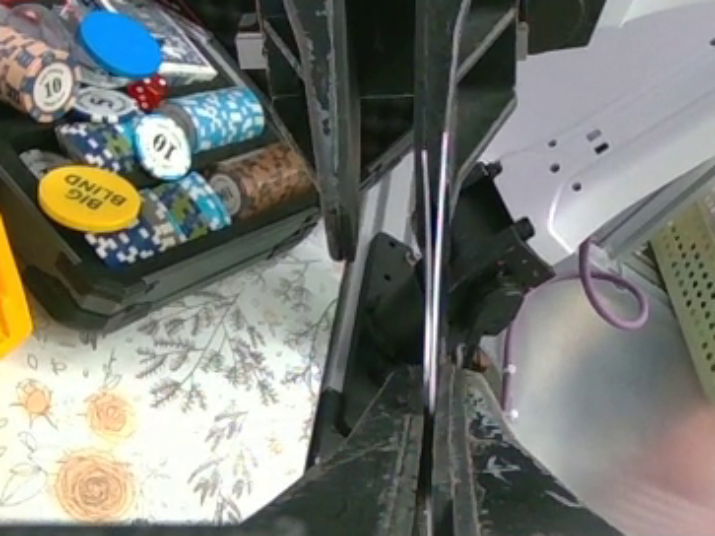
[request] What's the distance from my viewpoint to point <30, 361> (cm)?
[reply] 45.4cm.
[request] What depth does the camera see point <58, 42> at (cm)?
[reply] 48.5cm.
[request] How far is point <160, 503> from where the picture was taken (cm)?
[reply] 44.3cm.
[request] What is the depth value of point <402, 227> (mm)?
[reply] 715mm.
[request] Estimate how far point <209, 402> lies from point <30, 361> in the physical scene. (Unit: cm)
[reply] 9.9cm.
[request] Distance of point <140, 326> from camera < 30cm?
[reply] No.
